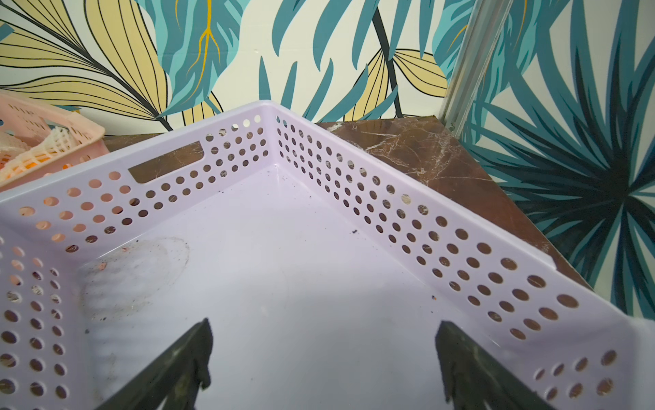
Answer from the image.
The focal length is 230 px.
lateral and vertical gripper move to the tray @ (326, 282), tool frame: 0.3 cm right; 6.5 cm down
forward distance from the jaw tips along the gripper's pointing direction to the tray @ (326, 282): 9.3 cm
